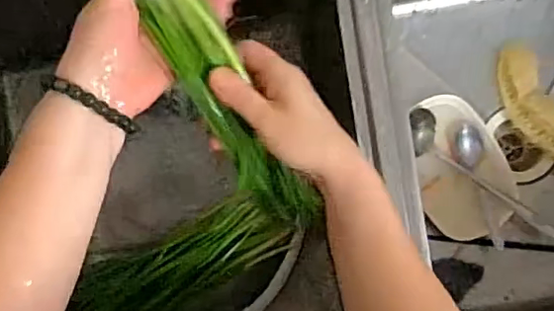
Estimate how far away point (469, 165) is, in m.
0.75
